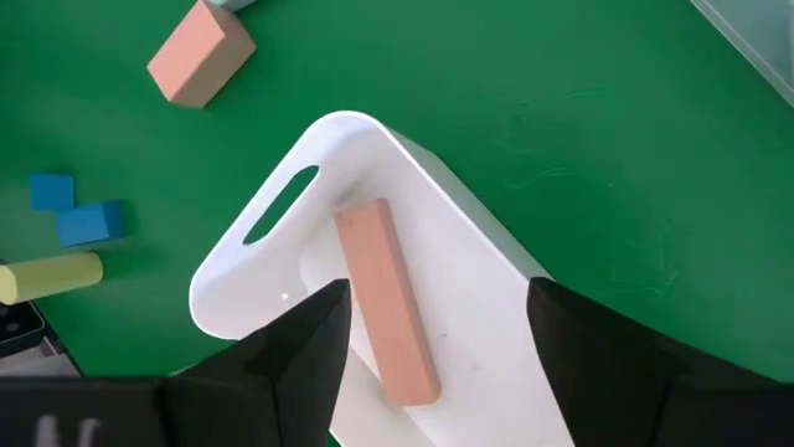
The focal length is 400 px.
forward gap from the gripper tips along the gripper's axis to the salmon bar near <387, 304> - 104 mm.
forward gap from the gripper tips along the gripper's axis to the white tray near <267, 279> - 113 mm.
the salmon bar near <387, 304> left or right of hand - Left.
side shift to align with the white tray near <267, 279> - 87 mm left.
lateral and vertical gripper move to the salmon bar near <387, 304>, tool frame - 16 mm left, 68 mm down.
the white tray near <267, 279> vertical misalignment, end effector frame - 57 mm down.
